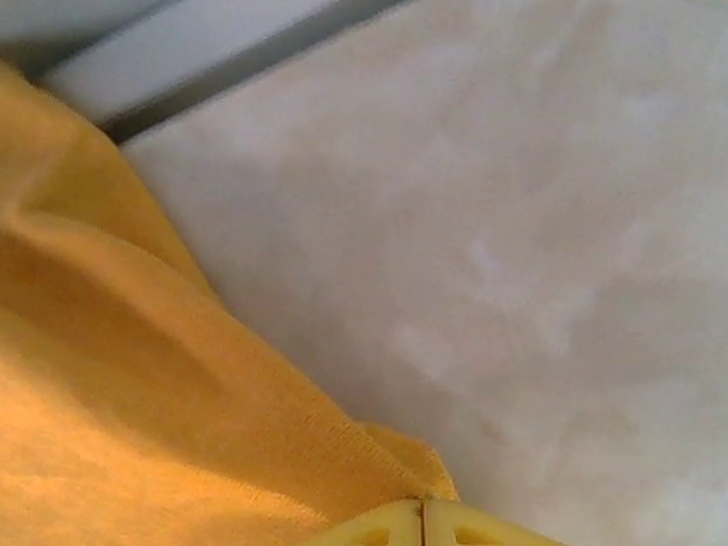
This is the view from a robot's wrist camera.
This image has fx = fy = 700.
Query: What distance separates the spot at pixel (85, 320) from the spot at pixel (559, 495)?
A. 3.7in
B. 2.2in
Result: A.
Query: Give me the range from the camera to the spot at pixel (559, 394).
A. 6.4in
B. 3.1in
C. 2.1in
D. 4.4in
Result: D.
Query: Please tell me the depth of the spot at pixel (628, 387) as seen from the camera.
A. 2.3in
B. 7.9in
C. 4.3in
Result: C.
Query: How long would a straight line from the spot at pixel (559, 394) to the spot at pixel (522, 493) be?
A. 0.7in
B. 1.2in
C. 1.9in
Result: A.
